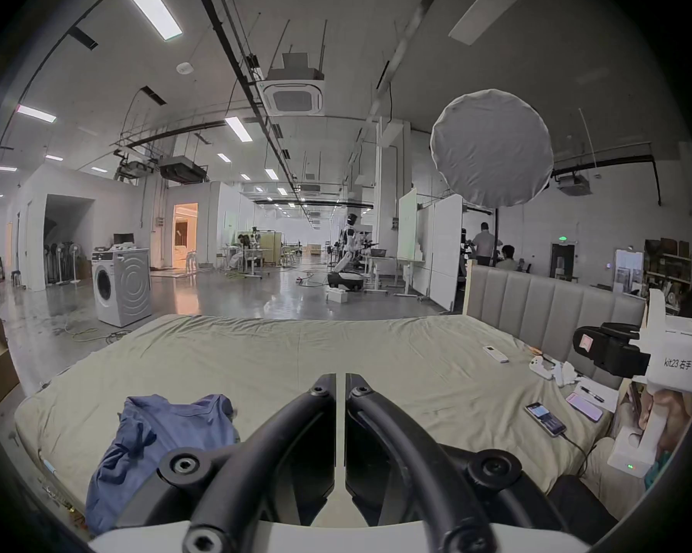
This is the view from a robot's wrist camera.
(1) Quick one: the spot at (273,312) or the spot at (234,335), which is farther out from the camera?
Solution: Looks like the spot at (273,312).
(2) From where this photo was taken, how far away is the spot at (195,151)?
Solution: That's 17.6 ft.
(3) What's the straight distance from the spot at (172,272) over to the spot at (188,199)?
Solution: roughly 8.4 ft
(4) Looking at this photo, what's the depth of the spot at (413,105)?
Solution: Approximately 15.6 ft.
